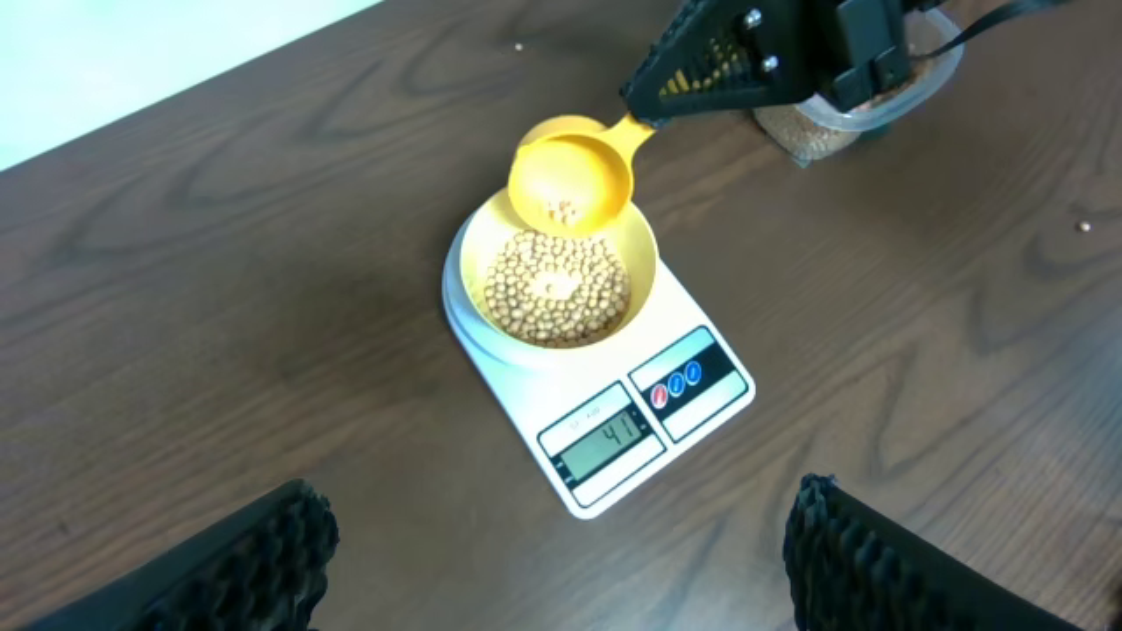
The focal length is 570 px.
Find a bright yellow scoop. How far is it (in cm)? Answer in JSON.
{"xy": [570, 172], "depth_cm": 30.0}
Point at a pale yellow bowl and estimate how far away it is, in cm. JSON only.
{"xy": [497, 221], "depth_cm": 37.0}
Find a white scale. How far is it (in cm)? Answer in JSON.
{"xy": [609, 418], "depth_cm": 37.4}
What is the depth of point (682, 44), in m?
0.243
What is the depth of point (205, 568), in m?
0.067
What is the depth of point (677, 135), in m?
0.492
